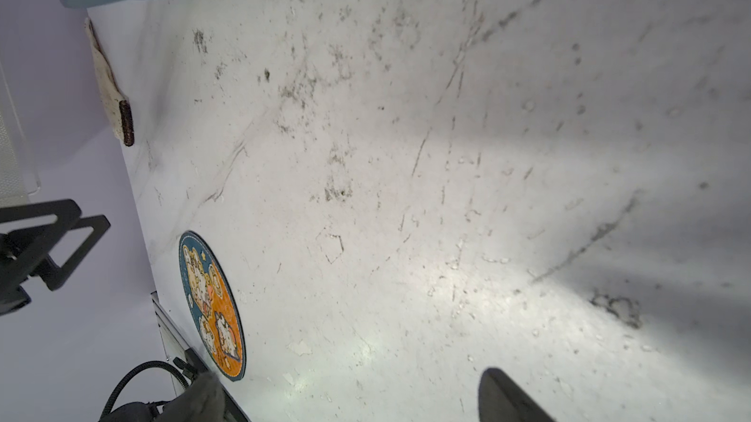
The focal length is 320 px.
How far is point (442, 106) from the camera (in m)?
0.128
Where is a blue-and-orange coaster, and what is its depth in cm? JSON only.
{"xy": [209, 294], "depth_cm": 38.6}
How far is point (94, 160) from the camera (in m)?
0.576
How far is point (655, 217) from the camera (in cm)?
9.0
